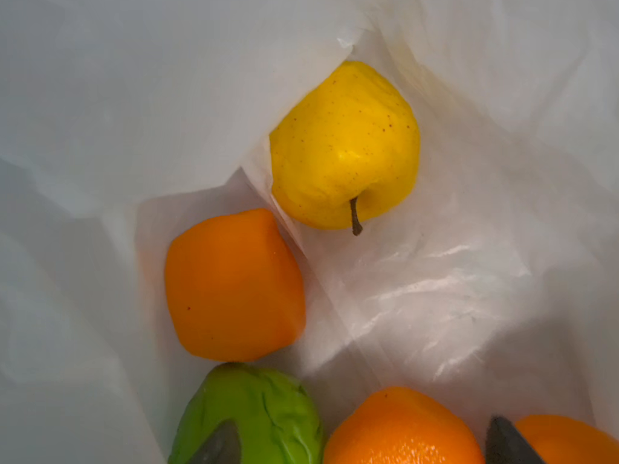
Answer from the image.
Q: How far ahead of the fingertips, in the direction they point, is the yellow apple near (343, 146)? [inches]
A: Approximately 4.1 inches.
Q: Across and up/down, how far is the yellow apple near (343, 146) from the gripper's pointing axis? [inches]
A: Left: 0.2 inches; up: 1.2 inches.
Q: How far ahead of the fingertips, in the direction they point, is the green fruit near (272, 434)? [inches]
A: Approximately 2.1 inches.
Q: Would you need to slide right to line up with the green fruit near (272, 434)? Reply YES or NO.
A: NO
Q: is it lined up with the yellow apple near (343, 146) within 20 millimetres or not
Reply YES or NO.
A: NO
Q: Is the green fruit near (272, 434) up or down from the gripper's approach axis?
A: Down.
